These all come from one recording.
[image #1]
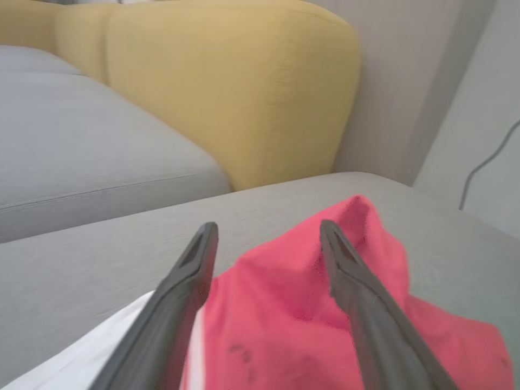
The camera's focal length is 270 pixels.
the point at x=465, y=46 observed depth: 0.60 metres.
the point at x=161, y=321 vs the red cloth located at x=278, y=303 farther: The red cloth located at x=278, y=303.
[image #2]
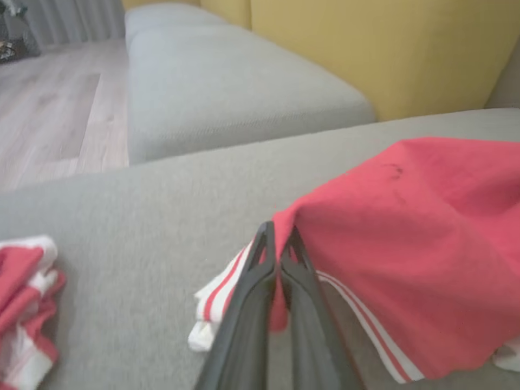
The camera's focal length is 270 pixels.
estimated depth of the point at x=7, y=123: 1.34 metres.
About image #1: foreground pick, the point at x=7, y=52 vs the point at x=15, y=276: The point at x=15, y=276.
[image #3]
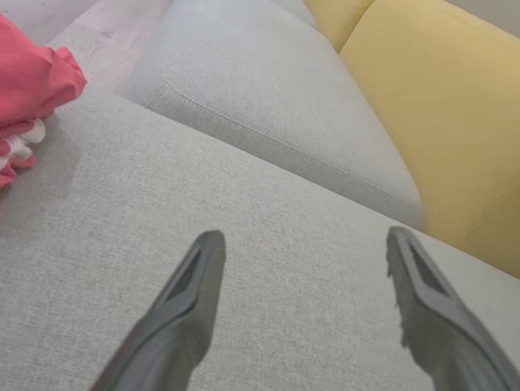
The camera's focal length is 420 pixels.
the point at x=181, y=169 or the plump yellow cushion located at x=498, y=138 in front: The point at x=181, y=169.
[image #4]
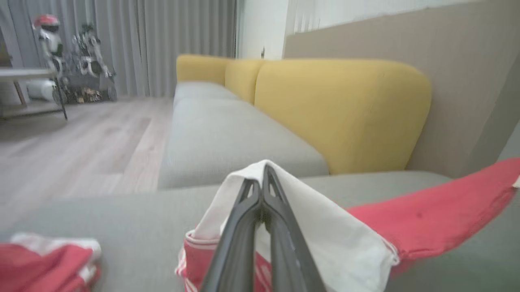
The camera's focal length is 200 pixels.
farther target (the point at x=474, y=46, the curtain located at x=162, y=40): The curtain located at x=162, y=40.
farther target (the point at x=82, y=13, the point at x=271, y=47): The point at x=82, y=13.
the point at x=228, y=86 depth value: 2.40 metres.
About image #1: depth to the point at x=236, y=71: 0.58 metres.
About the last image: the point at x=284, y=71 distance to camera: 1.12 metres.
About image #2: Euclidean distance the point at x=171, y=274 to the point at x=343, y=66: 0.77 metres.
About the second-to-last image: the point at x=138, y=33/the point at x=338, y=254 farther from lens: The point at x=138, y=33.
